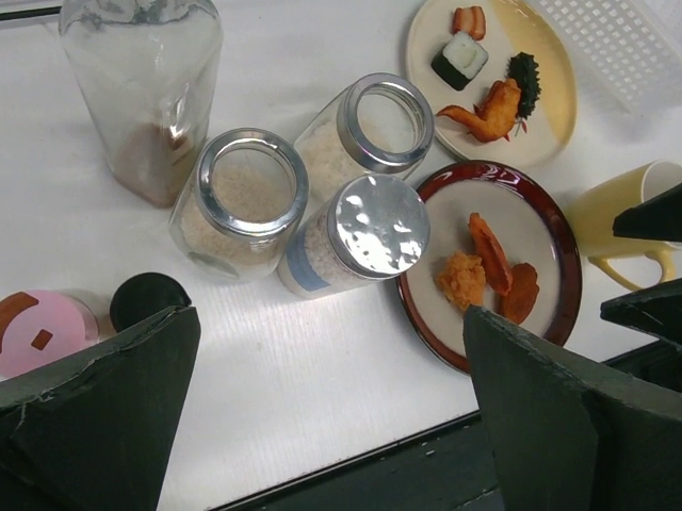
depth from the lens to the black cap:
9.8in
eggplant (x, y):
eggplant not found
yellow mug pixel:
600,217
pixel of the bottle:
142,96
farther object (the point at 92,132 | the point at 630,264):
the point at 630,264
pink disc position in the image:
35,333
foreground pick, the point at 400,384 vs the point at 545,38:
the point at 400,384
